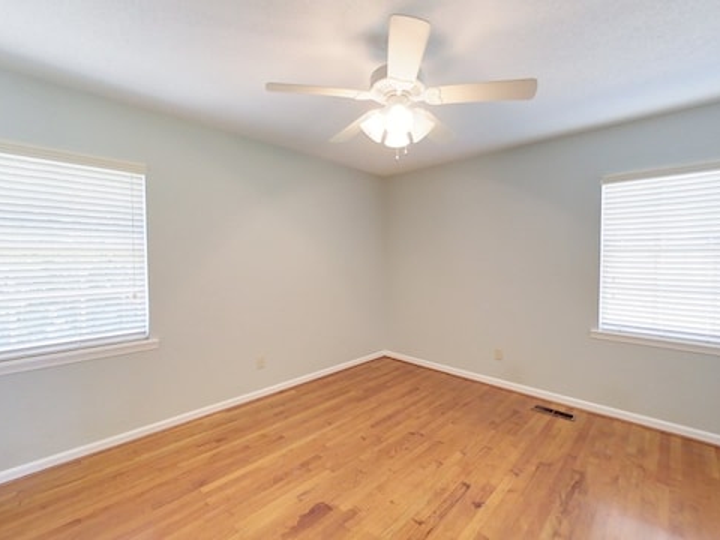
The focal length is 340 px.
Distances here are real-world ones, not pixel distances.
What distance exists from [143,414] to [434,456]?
6.89ft

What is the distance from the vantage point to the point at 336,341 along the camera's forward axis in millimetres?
3887

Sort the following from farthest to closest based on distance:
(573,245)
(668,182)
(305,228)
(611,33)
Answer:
(305,228) → (573,245) → (668,182) → (611,33)

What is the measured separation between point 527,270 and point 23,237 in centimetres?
377

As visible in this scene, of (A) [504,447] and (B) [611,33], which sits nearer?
(B) [611,33]

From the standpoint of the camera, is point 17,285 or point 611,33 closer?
point 611,33

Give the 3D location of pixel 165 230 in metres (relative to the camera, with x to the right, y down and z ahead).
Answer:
(-1.46, -0.30, 2.61)

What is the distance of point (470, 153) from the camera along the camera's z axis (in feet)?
11.2

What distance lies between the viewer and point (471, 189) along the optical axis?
3.56 meters

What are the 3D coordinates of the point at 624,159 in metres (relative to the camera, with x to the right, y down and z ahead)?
(2.10, -0.87, 2.62)

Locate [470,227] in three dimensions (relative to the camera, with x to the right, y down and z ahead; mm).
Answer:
(1194, -459, 3602)

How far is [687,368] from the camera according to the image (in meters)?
2.39

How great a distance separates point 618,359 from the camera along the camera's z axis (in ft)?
8.83

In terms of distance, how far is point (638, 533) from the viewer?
5.23ft

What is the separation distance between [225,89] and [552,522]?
120 inches

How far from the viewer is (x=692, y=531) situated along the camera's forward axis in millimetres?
1591

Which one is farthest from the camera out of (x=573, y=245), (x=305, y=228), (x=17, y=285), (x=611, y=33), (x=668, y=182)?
(x=305, y=228)

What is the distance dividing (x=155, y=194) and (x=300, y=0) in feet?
5.91

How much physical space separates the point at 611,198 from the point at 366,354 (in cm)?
299

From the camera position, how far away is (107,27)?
1618 millimetres

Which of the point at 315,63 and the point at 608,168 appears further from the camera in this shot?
the point at 608,168

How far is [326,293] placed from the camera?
12.4 ft

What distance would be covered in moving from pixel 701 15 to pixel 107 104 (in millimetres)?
3337
